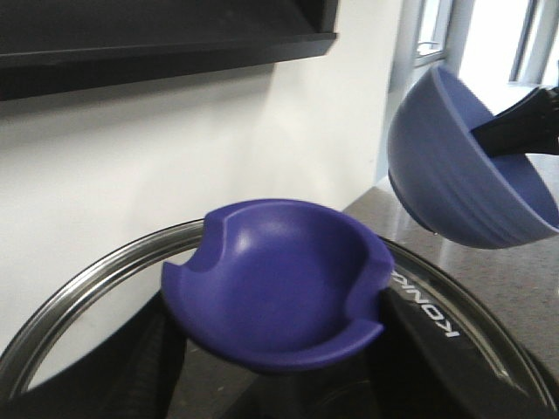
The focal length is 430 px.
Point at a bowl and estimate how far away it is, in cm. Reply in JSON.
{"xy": [463, 175], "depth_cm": 27.3}
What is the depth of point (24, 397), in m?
0.063
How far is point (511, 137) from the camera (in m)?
0.366
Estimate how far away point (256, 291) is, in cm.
11.8
